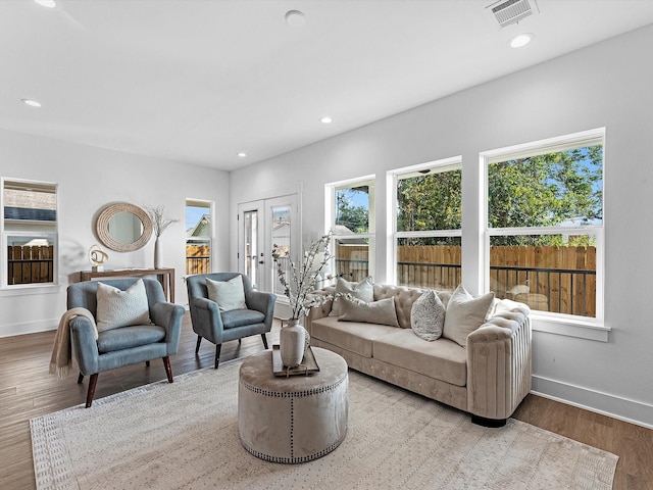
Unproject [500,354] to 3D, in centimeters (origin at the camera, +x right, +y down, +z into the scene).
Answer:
(115, 73, 216)

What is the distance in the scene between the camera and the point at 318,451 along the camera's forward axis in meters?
1.88

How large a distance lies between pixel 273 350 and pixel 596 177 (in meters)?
2.89

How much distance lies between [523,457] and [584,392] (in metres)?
1.02

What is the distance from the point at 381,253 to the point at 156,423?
2.75 metres

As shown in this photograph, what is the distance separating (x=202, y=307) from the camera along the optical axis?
3.34m

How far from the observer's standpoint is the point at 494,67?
2799 millimetres

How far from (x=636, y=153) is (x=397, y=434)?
258cm

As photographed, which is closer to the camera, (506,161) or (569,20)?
(569,20)

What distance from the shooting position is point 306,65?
2.75 metres

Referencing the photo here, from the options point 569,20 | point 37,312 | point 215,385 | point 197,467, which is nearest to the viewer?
point 197,467

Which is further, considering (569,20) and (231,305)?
(231,305)

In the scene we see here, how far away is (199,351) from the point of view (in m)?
3.76

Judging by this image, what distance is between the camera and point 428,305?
2.92 meters

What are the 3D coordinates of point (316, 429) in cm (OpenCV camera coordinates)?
(-6, 106, 186)

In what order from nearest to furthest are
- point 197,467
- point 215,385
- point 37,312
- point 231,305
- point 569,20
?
point 197,467, point 569,20, point 215,385, point 231,305, point 37,312

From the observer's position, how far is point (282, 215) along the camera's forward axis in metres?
5.46

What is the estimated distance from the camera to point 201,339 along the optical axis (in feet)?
12.8

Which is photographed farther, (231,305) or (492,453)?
(231,305)

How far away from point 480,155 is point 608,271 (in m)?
1.41

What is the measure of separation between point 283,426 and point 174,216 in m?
5.00

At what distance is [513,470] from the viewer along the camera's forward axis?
1.81m

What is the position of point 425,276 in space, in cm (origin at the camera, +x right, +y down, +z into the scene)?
(112, 35, 365)
